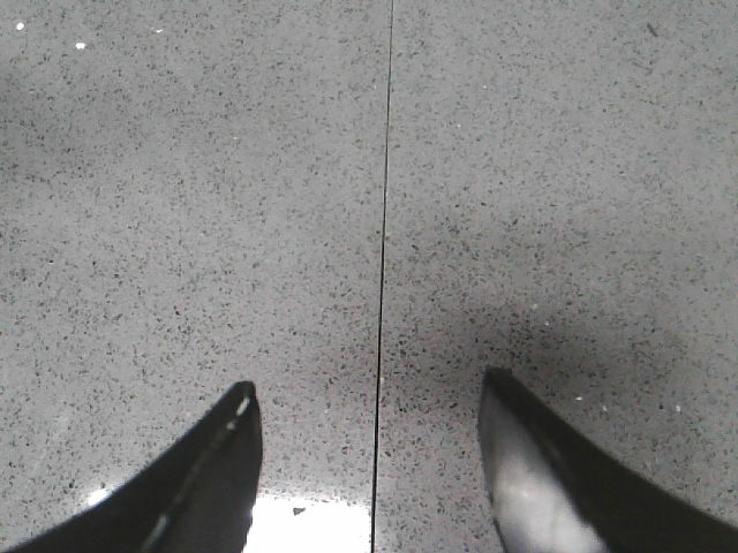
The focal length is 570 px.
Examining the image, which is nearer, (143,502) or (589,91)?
(143,502)

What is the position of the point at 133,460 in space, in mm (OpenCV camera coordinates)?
(-128, 109, 316)

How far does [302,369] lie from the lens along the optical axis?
0.33 m

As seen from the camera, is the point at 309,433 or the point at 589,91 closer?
the point at 309,433

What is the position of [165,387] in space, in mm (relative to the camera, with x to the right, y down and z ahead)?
(-114, 71, 325)

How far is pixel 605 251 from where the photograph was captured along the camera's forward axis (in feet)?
1.10

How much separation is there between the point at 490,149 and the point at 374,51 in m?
0.10

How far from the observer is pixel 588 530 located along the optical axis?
0.06m

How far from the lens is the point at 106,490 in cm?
31.3

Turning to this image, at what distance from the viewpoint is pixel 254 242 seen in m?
0.34

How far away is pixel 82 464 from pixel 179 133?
8.02 inches

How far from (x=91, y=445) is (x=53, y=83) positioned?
232 millimetres

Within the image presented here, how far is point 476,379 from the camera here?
32.1 centimetres

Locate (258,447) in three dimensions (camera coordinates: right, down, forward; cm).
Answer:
(-2.0, 3.5, 10.8)

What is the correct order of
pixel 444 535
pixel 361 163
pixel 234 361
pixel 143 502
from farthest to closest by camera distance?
pixel 361 163 → pixel 234 361 → pixel 444 535 → pixel 143 502

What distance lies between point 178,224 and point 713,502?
1.106 ft

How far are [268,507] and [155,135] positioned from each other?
0.23 m

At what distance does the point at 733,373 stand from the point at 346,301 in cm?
21.9

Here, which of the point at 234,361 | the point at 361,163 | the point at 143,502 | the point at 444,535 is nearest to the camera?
the point at 143,502

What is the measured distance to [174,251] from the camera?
344 mm

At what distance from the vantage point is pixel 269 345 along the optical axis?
329 mm

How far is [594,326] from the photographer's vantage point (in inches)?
12.83
